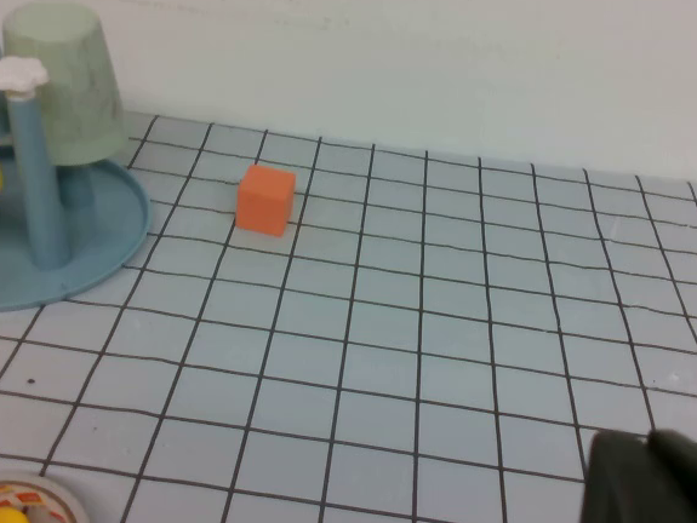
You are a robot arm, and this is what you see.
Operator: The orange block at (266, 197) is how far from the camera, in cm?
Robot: 54.4
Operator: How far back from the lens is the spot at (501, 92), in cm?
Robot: 64.8
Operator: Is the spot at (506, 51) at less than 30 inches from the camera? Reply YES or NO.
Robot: YES
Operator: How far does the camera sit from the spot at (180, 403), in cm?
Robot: 42.7
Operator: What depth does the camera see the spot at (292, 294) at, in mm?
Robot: 512
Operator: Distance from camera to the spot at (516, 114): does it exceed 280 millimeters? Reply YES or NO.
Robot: YES
